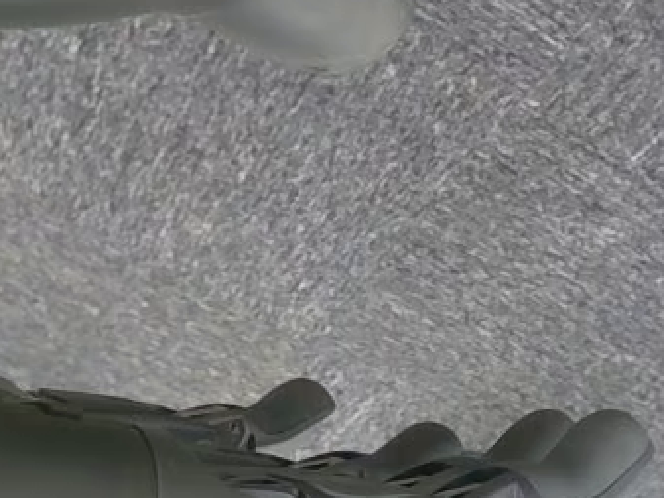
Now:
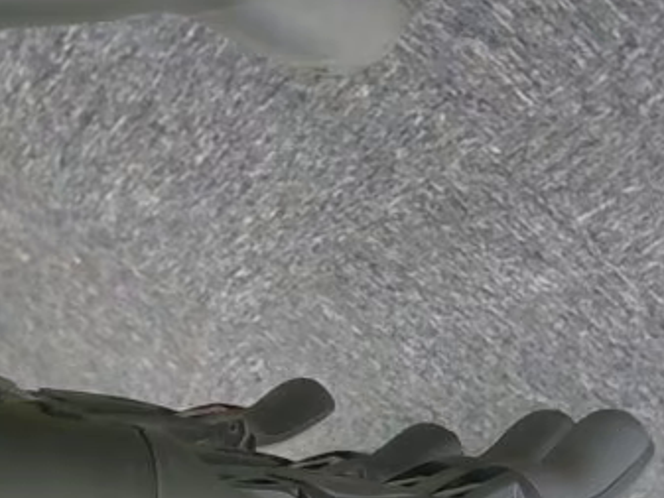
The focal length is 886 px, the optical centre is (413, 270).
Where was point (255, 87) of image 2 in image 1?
[282, 90]
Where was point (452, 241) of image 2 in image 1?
[507, 209]
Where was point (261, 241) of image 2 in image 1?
[317, 248]
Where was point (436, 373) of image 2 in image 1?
[516, 351]
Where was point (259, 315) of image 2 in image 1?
[329, 326]
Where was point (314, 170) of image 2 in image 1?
[356, 163]
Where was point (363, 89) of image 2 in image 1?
[389, 69]
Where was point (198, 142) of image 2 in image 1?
[238, 159]
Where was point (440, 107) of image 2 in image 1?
[469, 70]
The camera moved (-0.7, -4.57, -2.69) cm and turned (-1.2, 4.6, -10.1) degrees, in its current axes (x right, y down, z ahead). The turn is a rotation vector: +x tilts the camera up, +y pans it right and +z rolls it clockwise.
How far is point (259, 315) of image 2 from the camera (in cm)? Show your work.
In image 1: (329, 326)
Lens distortion: small
With the camera's turn undone = (329, 326) rotated by (1.2, -4.6, 10.1) degrees = (250, 286)
Disparity in y = 286 - 315 = -29 px
Pixels from centre = 286 - 270 = 16 px
Depth = (focal length × move down - pixels from centre × move ahead) / disparity = (886 × (-4.57) - 16 × (-2.69)) / (-29) = (-4049.02 - (-43.04)) / (-29) = -4005.98 / (-29) = 138.1 cm
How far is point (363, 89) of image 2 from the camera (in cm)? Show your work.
In image 1: (389, 69)
Lens distortion: small
With the camera's turn undone = (389, 69) rotated by (1.2, -4.6, 10.1) degrees = (355, 41)
Disparity in y = 41 - 89 = -48 px
Pixels from centre = 41 - 270 = -229 px
Depth = (focal length × move down - pixels from centre × move ahead) / disparity = (886 × (-4.57) - (-229) × (-2.69)) / (-48) = (-4049.02 - 616.01) / (-48) = -4665.03 / (-48) = 97.2 cm
